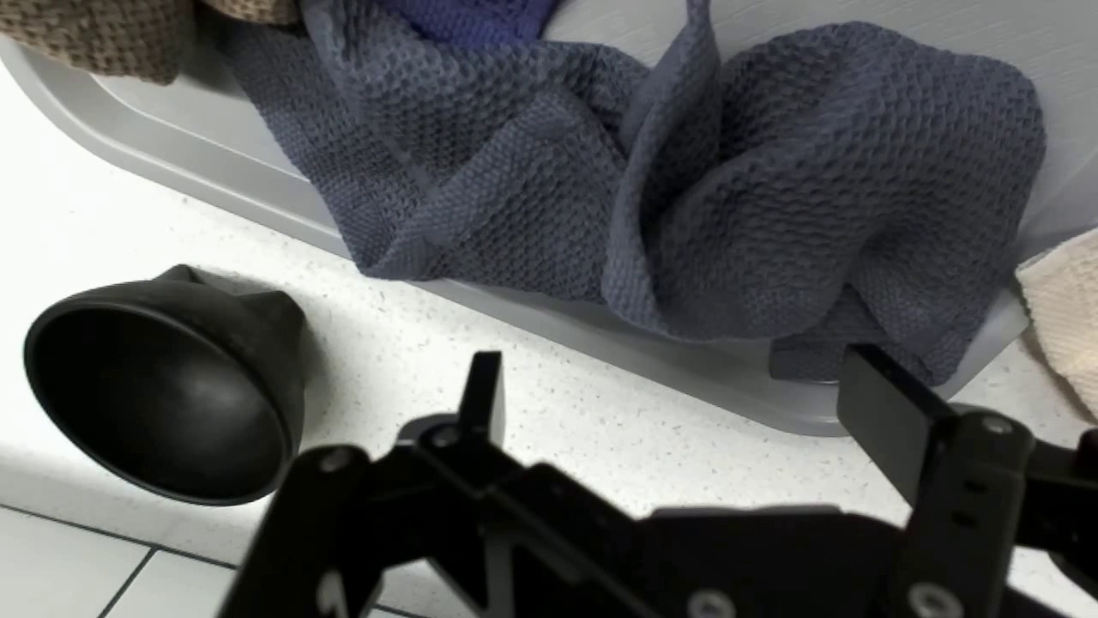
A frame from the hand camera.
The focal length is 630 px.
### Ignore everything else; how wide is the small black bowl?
It's about 5 inches across.

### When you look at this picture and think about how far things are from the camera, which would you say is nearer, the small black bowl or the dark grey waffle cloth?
Looks like the dark grey waffle cloth.

